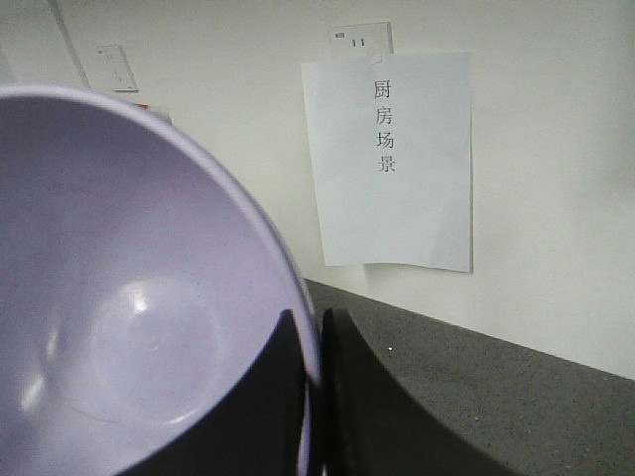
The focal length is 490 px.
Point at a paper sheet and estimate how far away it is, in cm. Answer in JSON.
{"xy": [389, 116], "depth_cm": 63.0}
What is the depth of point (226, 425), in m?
0.069
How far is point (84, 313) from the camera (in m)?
0.179
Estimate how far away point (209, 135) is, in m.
0.896
